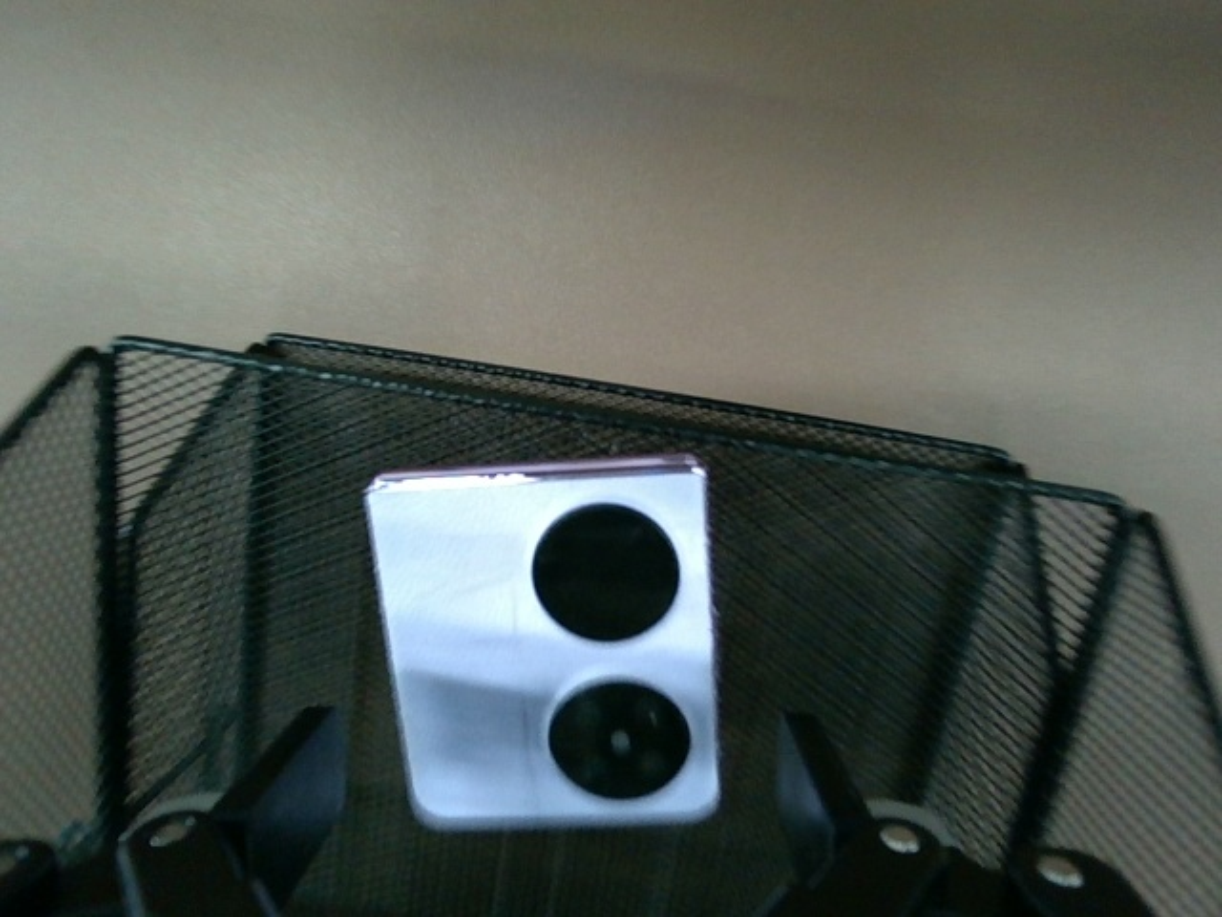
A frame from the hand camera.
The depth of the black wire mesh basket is 23.5 centimetres.
